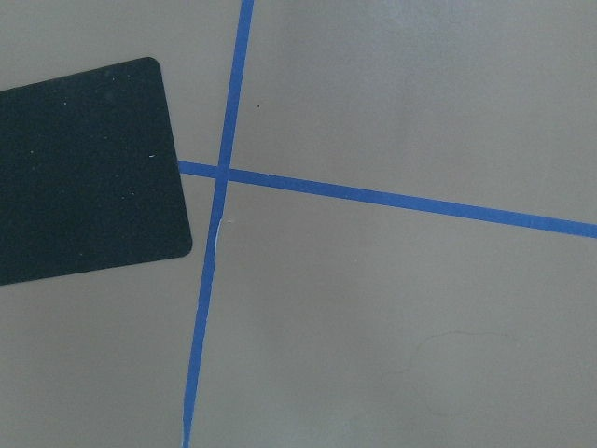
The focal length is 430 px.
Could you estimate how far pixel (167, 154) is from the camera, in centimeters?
35.3

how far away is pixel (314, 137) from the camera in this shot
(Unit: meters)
0.338

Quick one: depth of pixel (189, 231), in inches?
14.0

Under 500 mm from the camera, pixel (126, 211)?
Yep.

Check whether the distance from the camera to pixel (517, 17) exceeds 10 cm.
Yep.

